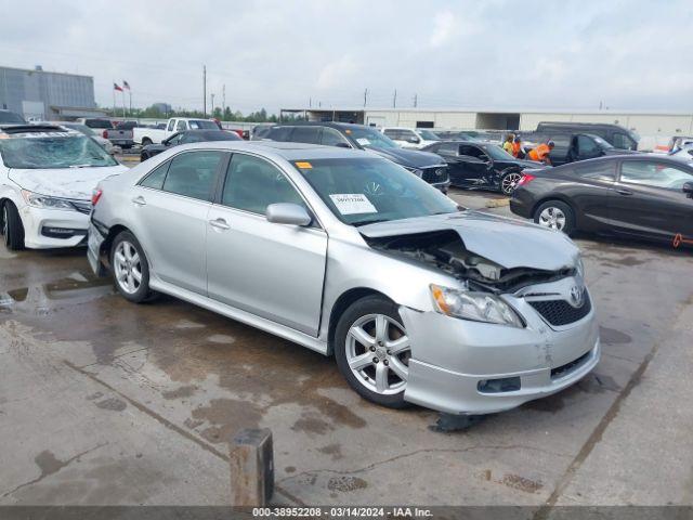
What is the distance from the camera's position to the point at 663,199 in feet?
27.5

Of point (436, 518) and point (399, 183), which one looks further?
point (399, 183)

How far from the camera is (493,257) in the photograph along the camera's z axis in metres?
3.53

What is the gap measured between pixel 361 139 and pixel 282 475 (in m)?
10.7

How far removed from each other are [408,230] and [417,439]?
1.31 metres

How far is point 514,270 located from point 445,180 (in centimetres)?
873

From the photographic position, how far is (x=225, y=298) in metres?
4.55

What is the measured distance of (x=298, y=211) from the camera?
3.94 meters

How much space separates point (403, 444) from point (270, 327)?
1.42m

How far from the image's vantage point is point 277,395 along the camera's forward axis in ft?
12.5

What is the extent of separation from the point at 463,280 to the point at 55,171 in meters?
6.31

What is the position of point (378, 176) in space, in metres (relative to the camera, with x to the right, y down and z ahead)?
(0.27, -0.70, 4.80)

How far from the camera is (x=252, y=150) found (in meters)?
4.64

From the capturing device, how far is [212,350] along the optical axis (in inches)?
179

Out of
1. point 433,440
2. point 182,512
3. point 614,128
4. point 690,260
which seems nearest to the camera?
point 182,512

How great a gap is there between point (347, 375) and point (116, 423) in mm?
1434

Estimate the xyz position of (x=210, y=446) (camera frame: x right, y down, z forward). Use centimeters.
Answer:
(-75, 104, 320)

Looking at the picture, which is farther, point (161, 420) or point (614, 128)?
point (614, 128)

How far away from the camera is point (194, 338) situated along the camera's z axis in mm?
4766

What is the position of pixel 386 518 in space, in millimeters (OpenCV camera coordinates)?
(184, 1201, 2684)

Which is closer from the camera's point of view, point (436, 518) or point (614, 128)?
point (436, 518)

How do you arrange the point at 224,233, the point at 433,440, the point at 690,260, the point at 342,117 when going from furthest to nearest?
the point at 342,117 > the point at 690,260 > the point at 224,233 > the point at 433,440

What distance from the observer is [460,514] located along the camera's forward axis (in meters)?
2.72
